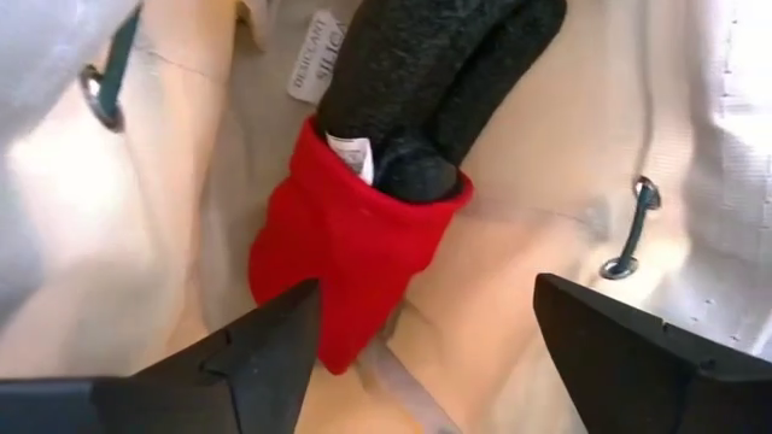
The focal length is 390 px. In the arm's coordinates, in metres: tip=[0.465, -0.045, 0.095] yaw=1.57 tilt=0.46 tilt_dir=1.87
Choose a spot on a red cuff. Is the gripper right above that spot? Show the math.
Red cuff: at (346, 236)
Going straight down, the gripper lands at: (395, 269)
Error right in the picture ≈ -0.015 m
Error up in the picture ≈ 0.012 m
Picture right, in the arm's axes = (cos(yaw), sin(yaw)) = (cos(1.57), sin(1.57)) = (0.001, 1.000)
Picture up, in the arm's axes = (-sin(yaw), cos(yaw)) = (-1.000, 0.001)
Move = error right · picture right + error up · picture up = -0.015 · (0.001, 1.000) + 0.012 · (-1.000, 0.001) = (-0.012, -0.015) m
New position = tip + move = (0.465, -0.045) + (-0.012, -0.015) = (0.453, -0.060) m
Length of the move = √((-0.012)² + (-0.015)²) = 0.019 m
Lined up (within 0.02 m)? 0.019 < 0.02, so yes
